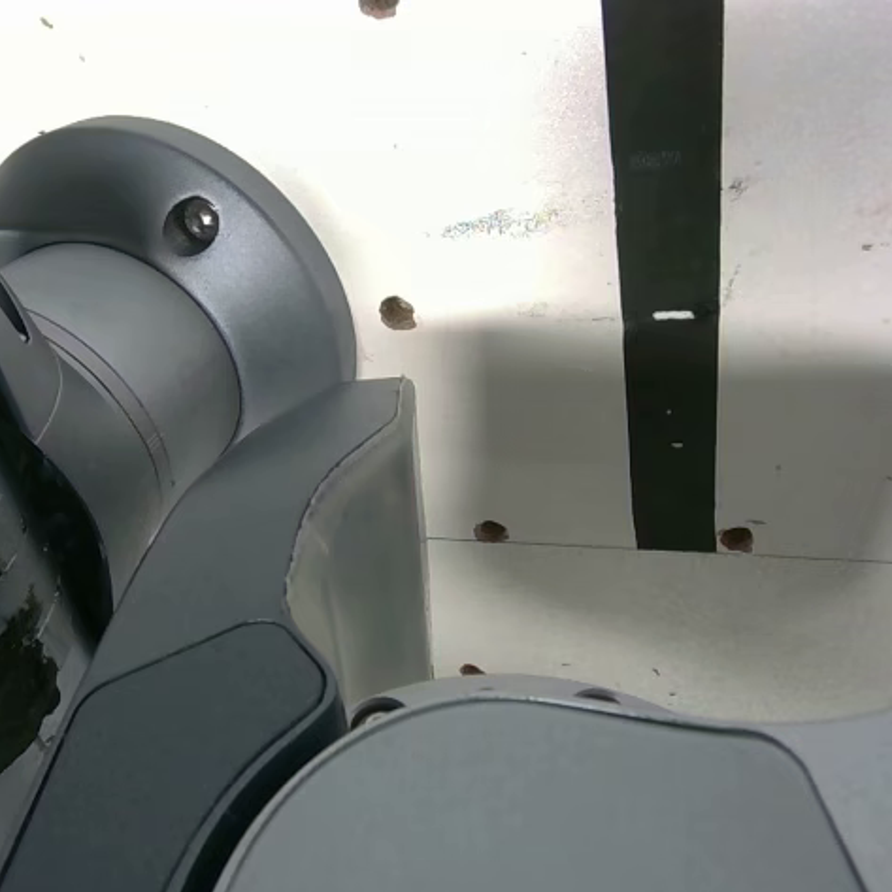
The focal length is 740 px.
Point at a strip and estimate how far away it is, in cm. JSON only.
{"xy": [672, 283], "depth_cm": 15.5}
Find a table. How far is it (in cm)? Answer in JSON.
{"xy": [864, 247], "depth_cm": 14.0}
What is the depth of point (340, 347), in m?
0.178
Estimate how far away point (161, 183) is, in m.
0.159
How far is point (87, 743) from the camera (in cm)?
6.6
